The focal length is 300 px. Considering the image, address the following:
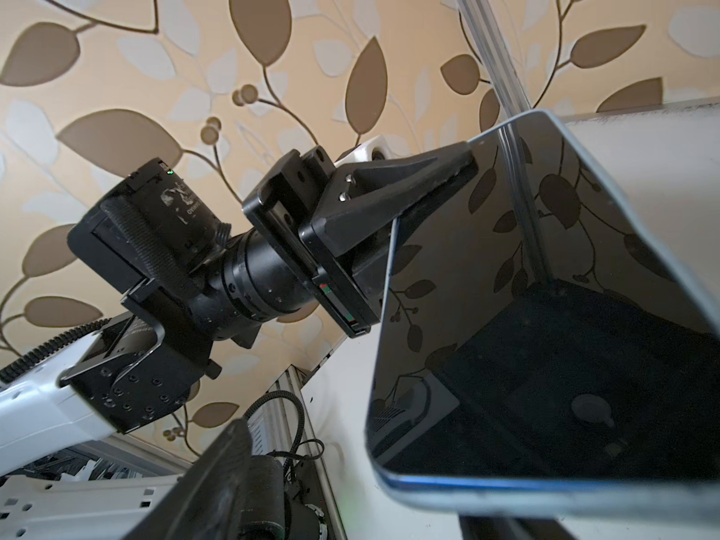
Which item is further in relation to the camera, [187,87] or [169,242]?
[187,87]

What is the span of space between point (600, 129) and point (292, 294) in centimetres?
60.8

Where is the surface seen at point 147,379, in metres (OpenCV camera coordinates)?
(-0.133, 0.064, 0.185)

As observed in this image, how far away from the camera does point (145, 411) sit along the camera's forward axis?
19.6 cm

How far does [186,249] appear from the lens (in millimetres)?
178

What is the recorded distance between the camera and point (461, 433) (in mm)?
68

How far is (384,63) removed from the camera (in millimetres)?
560

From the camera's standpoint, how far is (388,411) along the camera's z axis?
80mm

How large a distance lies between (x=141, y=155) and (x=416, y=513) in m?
0.588

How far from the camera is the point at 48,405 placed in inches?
7.11

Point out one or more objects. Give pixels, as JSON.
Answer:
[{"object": "smartphone", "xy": [559, 303]}]

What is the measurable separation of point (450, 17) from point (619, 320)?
0.713m

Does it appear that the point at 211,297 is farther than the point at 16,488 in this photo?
No

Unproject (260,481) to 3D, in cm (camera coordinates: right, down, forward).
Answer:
(-10.8, 21.4, 32.8)

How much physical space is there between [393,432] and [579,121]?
69.6cm

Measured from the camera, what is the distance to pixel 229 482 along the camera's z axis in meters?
0.080

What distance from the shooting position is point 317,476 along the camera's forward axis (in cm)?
43.9

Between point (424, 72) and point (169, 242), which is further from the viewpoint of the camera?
point (424, 72)
